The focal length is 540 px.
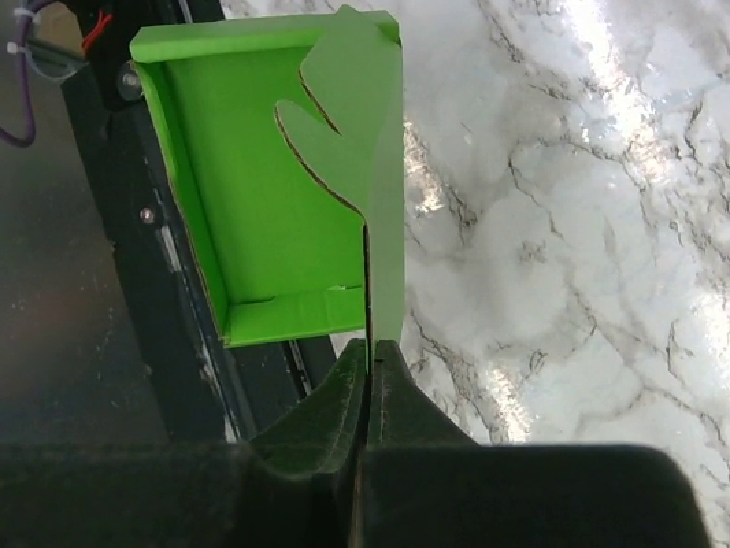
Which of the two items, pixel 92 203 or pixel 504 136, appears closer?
pixel 504 136

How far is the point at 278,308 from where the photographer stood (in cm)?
24.3

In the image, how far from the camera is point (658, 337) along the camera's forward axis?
10.75 inches

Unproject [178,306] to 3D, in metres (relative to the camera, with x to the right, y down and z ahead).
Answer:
(-0.138, 0.024, 0.407)

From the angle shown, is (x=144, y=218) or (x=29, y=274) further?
(x=29, y=274)

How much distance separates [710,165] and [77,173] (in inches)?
17.64

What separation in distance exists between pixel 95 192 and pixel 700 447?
0.453 m

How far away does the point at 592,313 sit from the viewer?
0.287 meters

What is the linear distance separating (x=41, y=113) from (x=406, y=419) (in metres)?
0.490

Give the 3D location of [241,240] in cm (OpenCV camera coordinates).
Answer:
(-5.0, -1.4, 22.4)

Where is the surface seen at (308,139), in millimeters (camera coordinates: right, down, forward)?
(-10, -25, 103)

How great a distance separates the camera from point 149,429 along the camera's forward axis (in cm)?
42.6

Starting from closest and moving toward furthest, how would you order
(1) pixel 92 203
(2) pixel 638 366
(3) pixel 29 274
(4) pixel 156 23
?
(2) pixel 638 366
(4) pixel 156 23
(1) pixel 92 203
(3) pixel 29 274

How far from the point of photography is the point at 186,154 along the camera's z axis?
195mm

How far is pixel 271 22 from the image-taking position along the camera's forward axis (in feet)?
0.547

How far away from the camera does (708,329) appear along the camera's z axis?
263mm

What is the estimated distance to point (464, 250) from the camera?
1.036ft

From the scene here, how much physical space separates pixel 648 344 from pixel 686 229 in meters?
0.063

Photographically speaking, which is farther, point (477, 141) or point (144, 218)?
point (144, 218)

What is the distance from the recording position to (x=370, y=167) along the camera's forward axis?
0.115m

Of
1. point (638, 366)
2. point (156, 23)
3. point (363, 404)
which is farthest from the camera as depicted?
point (156, 23)

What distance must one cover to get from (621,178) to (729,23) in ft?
0.290
